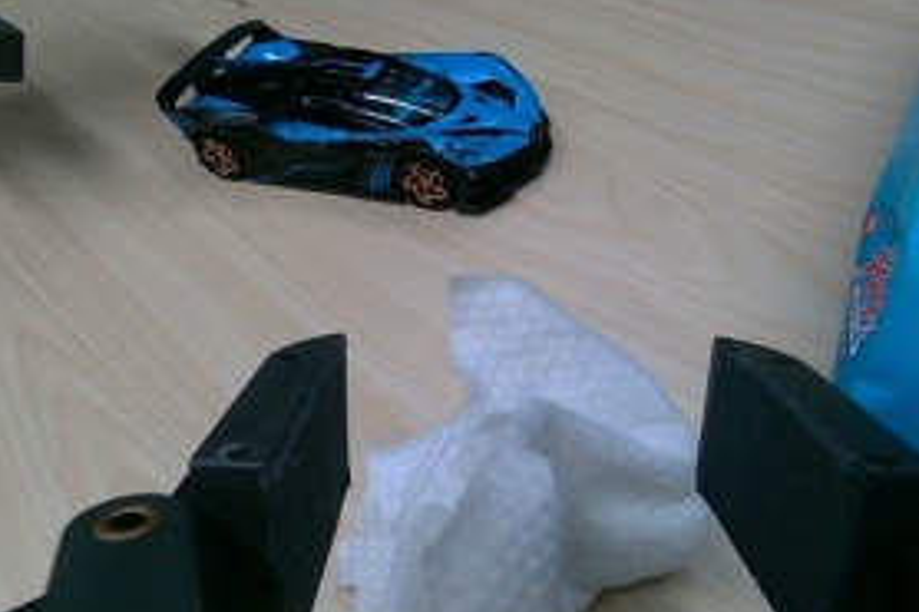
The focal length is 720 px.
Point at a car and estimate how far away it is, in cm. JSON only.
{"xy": [414, 127], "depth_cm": 25.1}
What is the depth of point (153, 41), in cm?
39.4
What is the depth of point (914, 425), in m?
0.14
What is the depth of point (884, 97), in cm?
26.2
